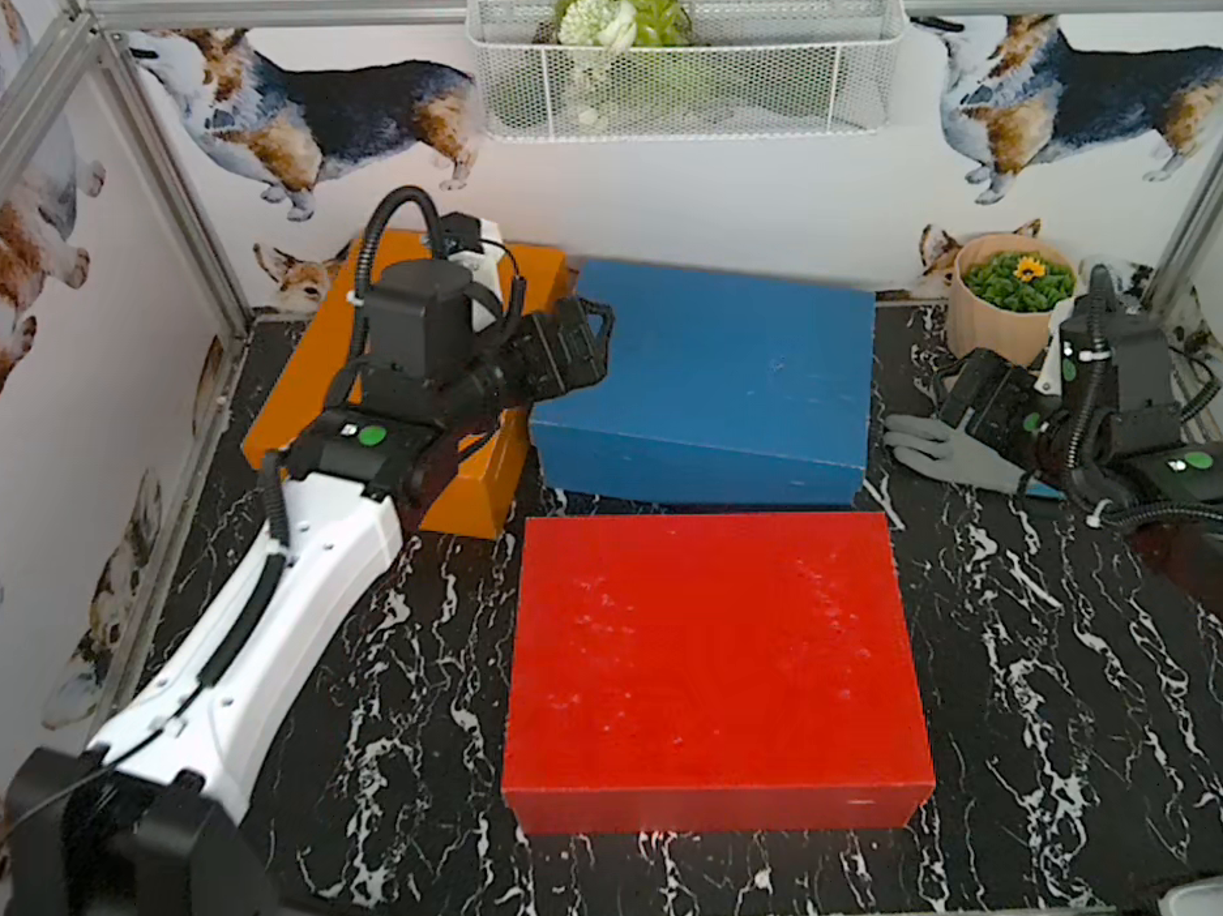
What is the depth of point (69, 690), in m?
0.91
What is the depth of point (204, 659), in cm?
46.2
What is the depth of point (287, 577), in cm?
49.7
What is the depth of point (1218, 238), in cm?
116.6
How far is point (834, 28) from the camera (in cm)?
96.2
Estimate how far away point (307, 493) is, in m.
0.54
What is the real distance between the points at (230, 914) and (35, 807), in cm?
9.6
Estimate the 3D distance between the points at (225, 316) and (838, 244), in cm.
78.5
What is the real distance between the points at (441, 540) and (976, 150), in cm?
74.2
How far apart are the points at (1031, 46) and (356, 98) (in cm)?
71.9
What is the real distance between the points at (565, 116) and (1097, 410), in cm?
53.9
